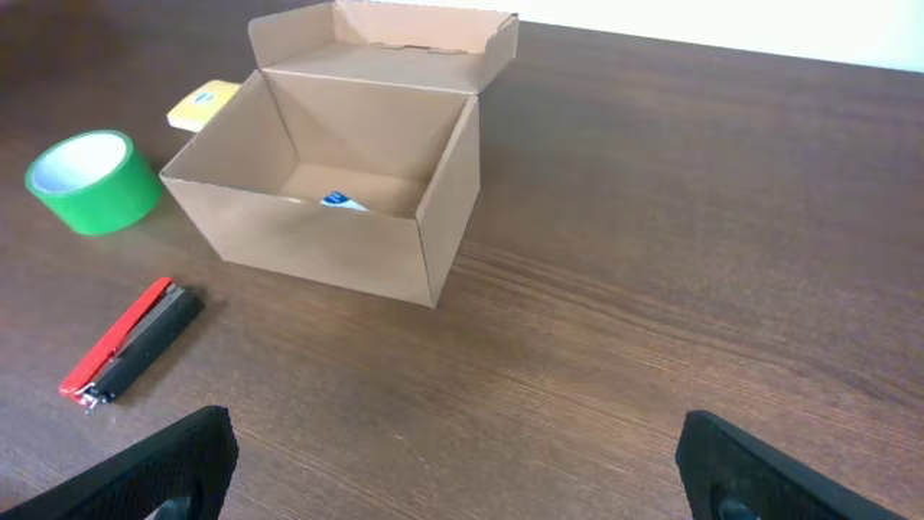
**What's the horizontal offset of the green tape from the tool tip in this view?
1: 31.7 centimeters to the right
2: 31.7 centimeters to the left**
2

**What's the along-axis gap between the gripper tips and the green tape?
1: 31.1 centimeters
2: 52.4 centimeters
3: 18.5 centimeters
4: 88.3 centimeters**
1

